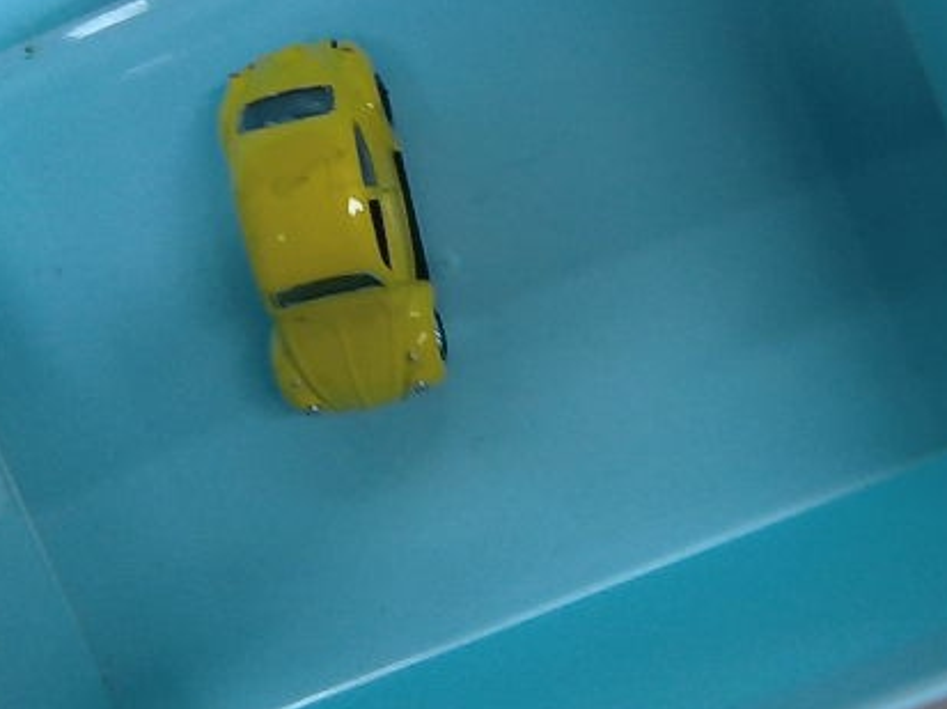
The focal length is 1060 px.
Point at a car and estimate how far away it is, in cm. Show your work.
Pixel: (312, 147)
Opposite edges: (288, 46), (371, 406)
Size in the image = sqrt((371 - 288)**2 + (406 - 46)**2) = 369 px
True size ~ 10.2 cm
Distance from the camera = focal length * true size / size in the image = 1060 * 10.2 / 369 = 29.3 cm
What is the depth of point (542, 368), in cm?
30.4
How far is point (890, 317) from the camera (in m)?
0.298
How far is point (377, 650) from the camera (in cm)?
31.4
